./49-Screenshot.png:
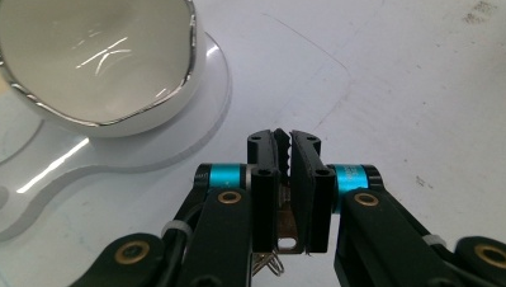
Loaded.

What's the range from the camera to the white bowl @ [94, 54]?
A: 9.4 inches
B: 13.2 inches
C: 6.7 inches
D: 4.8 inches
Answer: A
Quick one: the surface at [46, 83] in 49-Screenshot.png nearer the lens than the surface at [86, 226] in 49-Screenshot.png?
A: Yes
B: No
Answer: A
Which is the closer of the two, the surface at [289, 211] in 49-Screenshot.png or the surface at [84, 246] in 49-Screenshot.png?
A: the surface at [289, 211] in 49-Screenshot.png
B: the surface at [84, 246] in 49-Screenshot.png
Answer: A
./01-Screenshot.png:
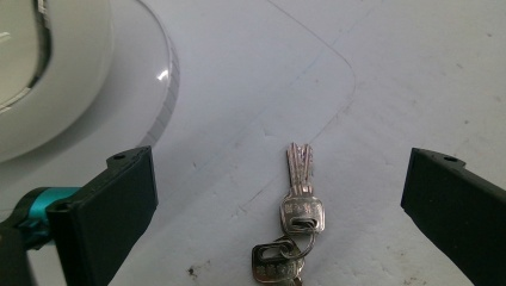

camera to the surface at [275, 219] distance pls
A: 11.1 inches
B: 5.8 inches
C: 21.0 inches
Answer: B
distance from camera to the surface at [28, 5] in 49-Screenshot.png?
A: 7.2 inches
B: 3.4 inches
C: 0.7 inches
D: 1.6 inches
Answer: A
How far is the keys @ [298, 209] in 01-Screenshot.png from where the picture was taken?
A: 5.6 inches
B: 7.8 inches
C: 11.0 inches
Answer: A
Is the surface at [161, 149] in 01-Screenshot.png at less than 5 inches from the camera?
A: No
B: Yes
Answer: A
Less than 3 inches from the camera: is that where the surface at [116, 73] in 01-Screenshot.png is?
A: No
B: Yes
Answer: A
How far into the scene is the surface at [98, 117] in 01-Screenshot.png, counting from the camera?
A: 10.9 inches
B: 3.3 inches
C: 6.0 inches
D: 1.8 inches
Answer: C
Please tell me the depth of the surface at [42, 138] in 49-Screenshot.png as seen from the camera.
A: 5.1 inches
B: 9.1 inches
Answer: B
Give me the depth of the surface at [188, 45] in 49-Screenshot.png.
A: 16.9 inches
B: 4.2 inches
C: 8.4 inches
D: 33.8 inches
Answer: C
